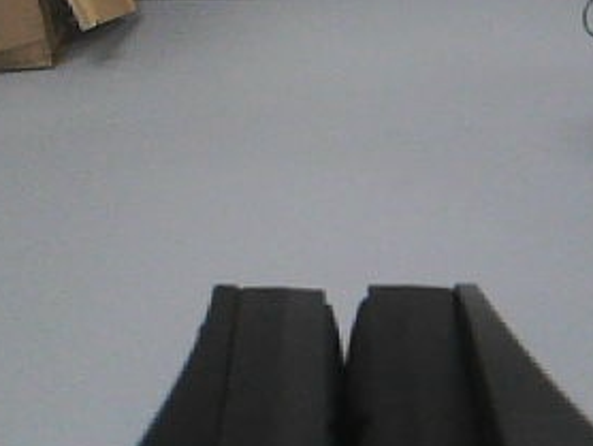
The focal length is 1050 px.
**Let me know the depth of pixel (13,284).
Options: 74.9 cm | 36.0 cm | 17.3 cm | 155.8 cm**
155.8 cm

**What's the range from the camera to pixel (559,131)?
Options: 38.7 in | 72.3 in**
72.3 in

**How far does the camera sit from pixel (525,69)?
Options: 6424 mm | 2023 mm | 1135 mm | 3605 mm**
2023 mm

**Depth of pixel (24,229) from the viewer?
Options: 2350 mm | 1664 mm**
1664 mm

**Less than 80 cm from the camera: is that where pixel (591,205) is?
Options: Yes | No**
No

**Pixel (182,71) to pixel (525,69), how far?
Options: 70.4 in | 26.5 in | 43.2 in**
26.5 in

